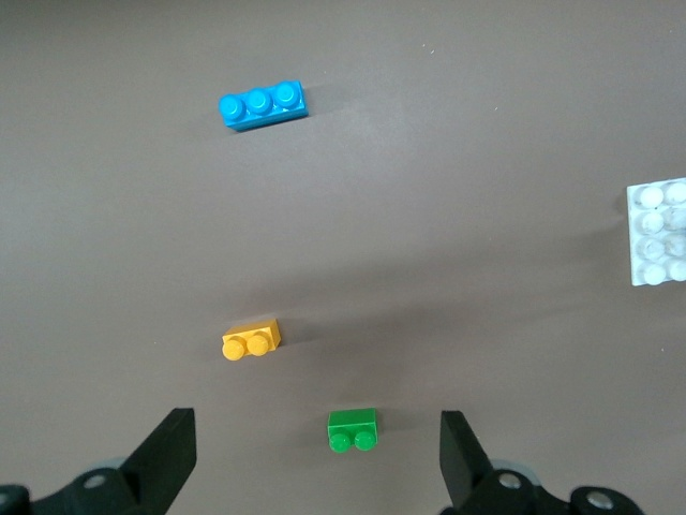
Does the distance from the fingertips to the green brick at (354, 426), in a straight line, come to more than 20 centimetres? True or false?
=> true
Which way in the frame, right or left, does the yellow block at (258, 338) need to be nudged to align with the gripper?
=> right
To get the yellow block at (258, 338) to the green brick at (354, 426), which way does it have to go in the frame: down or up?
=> down
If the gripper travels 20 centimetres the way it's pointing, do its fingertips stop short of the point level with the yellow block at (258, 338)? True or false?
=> true
